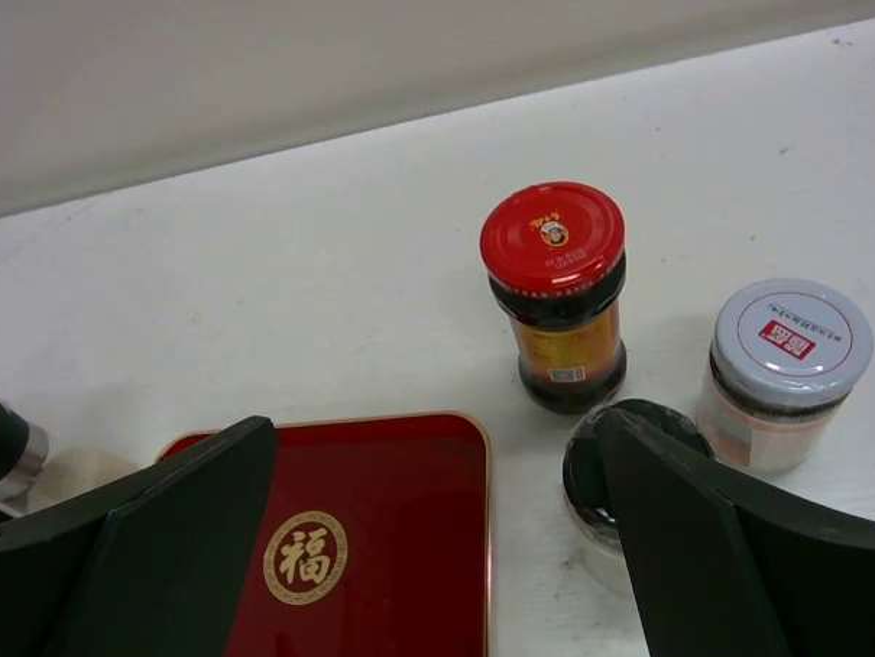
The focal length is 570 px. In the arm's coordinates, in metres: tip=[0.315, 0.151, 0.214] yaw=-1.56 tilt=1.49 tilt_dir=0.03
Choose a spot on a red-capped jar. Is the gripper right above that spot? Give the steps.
Red-capped jar: pixel (554, 256)
Spot straight below the gripper: (546, 592)
Gap right in the picture ~ 0.034 m
Gap up in the picture ~ 0.110 m
Picture right, in the arm's axes = (cos(yaw), sin(yaw)) = (cos(-1.56), sin(-1.56)) = (0.011, -1.000)
Picture up, in the arm's axes = (-sin(yaw), cos(yaw)) = (1.000, 0.011)
Move = gap right * picture right + gap up * picture up = 0.034 * (0.011, -1.000) + 0.110 * (1.000, 0.011) = (0.110, -0.033) m
Goal = tip + move = (0.315, 0.151) + (0.110, -0.033) = (0.425, 0.118) m
Distance to move = sqrt(0.110**2 + (-0.033)**2) = 0.115 m
Lined up (within 0.02 m)? 0.115 >= 0.02, so no
